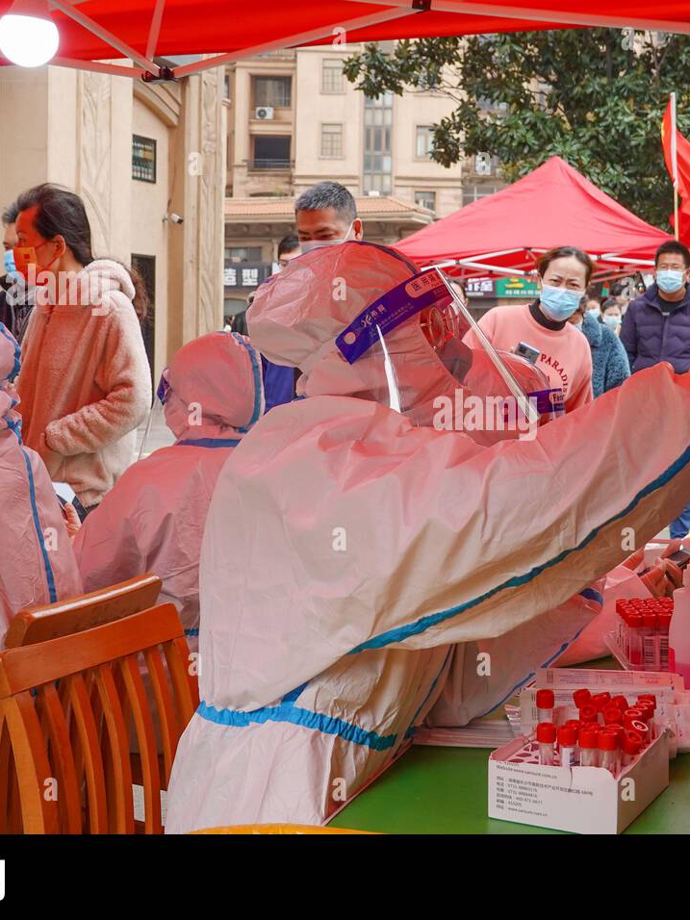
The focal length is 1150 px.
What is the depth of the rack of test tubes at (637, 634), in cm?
224.4
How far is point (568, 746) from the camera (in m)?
1.51
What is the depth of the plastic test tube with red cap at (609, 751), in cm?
150.3
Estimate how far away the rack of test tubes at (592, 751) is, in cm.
150.2
